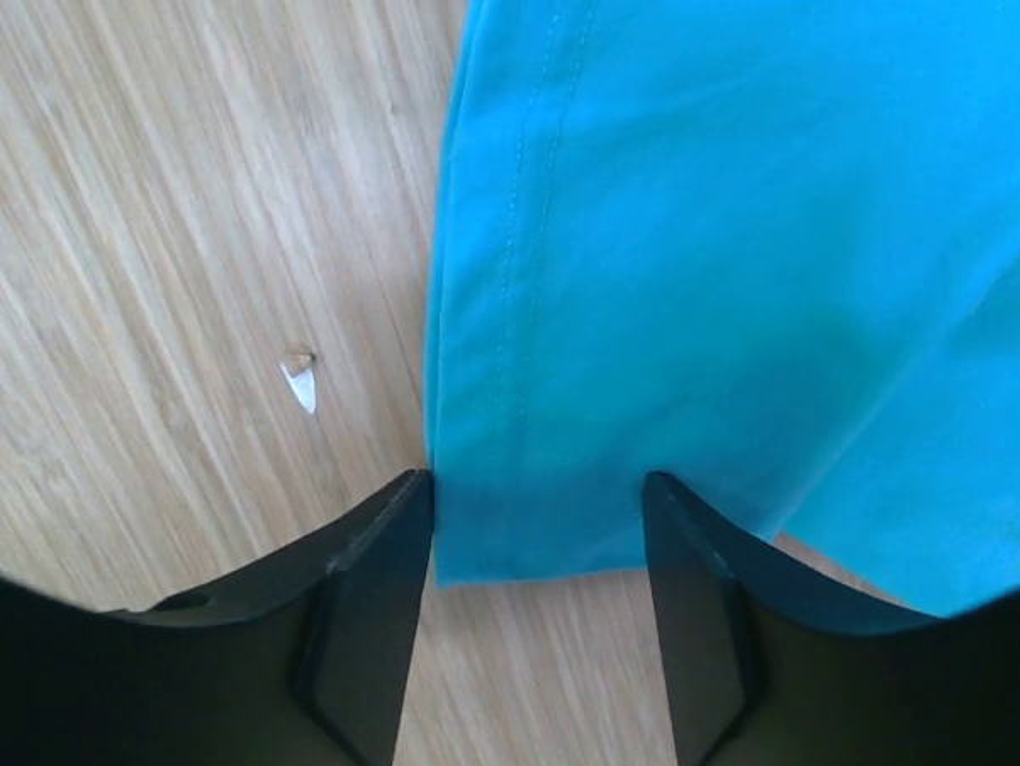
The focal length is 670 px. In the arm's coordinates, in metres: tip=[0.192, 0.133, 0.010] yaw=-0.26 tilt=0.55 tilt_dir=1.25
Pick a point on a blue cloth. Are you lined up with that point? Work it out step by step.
Blue cloth: pixel (759, 247)
Going straight down, the gripper lands at: (533, 487)
Offset right in the picture ≈ 0.045 m
Offset up in the picture ≈ 0.053 m
Picture right, in the arm's axes = (cos(yaw), sin(yaw)) = (cos(-0.26), sin(-0.26)) = (0.966, -0.257)
Picture up, in the arm's axes = (-sin(yaw), cos(yaw)) = (0.257, 0.966)
Move = offset right * picture right + offset up * picture up = 0.045 * (0.966, -0.257) + 0.053 * (0.257, 0.966) = (0.057, 0.040) m
Target = tip + move = (0.192, 0.133) + (0.057, 0.040) = (0.249, 0.173) m
Length of the move = sqrt(0.057^2 + 0.040^2) = 0.070 m
Lined up (within 0.02 m)? 0.070 >= 0.02, so no
